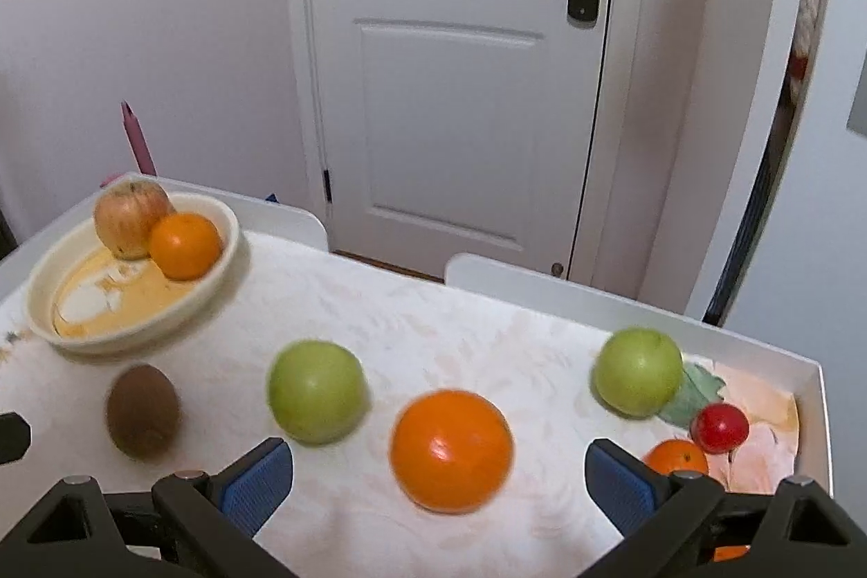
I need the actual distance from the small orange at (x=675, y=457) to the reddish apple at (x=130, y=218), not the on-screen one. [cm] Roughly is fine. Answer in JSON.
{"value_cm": 43}
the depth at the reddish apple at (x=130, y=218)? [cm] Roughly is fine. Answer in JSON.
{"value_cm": 37}
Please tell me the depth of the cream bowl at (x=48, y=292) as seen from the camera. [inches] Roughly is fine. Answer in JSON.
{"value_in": 14}
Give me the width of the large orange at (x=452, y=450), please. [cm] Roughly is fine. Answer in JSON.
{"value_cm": 6}
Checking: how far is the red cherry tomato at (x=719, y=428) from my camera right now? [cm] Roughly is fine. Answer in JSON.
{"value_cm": 26}
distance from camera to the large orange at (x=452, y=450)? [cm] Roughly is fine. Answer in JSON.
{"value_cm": 23}
